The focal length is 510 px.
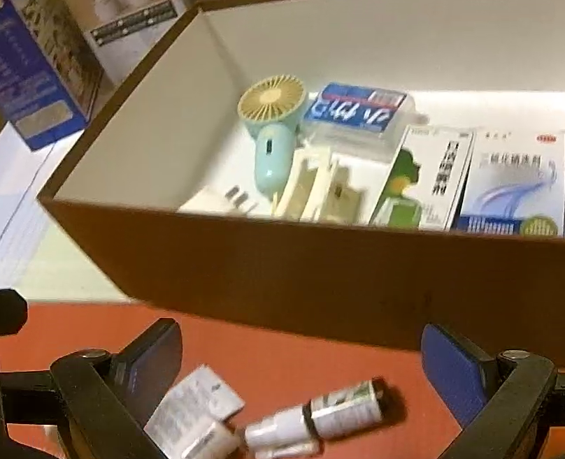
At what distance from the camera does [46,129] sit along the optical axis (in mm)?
581

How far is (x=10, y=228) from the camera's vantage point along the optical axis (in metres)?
0.518

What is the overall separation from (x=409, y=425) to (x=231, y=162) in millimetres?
278

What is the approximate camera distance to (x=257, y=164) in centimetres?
40.5

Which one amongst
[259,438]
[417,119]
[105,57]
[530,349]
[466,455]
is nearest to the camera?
[466,455]

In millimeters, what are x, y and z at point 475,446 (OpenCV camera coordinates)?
(27, 31, 66)

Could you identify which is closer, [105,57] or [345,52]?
[345,52]

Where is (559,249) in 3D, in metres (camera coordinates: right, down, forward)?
(0.105, 0.008, 0.179)

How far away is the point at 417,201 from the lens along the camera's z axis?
0.325 metres

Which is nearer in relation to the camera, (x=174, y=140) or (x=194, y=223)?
(x=194, y=223)

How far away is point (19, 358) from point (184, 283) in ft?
0.628

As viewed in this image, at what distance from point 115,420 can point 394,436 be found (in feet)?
0.753

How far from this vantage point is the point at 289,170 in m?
0.396

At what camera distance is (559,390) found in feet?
0.270

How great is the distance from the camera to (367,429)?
0.277 m

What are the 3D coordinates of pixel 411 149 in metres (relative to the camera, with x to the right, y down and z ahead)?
(0.090, -0.055, 0.355)

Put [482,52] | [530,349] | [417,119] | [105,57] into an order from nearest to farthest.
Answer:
[530,349] < [482,52] < [417,119] < [105,57]

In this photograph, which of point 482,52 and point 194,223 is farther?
point 482,52

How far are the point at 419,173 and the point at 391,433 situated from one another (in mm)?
168

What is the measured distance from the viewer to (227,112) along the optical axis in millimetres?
499

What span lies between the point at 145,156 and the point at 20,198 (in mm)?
240

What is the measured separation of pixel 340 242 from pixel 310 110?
221 mm

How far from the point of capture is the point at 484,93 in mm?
408
